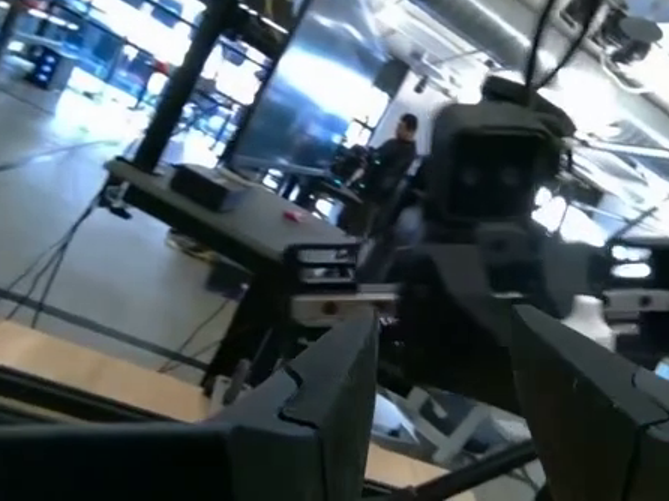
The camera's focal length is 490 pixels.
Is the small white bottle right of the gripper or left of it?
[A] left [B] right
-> B
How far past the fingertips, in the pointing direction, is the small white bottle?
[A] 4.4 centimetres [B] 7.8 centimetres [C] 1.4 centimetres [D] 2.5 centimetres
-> B
